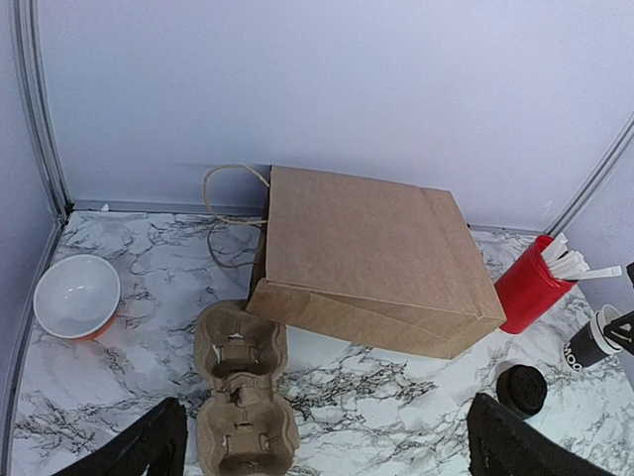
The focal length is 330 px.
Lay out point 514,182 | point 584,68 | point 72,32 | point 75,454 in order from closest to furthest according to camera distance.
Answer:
point 75,454 → point 72,32 → point 584,68 → point 514,182

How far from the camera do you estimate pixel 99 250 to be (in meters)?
0.427

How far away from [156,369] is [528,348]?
59.6 centimetres

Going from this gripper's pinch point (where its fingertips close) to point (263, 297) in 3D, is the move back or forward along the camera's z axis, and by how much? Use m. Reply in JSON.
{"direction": "forward", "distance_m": 0.248}

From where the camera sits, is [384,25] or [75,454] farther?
[384,25]

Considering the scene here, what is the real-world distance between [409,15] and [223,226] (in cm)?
42.6

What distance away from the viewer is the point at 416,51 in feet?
1.364

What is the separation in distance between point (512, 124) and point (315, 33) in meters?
0.404

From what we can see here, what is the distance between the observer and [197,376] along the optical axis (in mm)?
355

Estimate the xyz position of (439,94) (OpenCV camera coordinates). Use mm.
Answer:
(186, -238, 475)

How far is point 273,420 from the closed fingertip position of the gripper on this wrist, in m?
0.273

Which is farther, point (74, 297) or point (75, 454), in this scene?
point (74, 297)

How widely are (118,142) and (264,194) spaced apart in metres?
0.263

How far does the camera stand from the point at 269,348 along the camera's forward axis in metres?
0.370

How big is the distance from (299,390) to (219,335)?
11.7cm

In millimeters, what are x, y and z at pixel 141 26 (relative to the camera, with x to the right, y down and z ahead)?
(-231, -277, 320)

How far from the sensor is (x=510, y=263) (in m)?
0.666

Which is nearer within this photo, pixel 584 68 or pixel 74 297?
pixel 74 297

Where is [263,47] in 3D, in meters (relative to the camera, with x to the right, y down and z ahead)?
(-0.078, -0.258, 0.382)

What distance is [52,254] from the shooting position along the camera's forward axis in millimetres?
432

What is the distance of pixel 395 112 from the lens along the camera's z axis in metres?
0.490

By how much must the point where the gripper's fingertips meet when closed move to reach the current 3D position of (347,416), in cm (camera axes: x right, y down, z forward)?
(2.8, 15.4, 27.6)

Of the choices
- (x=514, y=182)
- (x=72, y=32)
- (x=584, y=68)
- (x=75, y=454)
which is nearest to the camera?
(x=75, y=454)

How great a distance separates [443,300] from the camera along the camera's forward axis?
1.149ft

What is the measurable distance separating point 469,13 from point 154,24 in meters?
0.432

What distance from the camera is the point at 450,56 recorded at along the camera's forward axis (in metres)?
0.426

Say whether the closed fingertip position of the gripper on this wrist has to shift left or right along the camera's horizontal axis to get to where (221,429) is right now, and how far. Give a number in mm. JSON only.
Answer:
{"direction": "left", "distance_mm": 110}
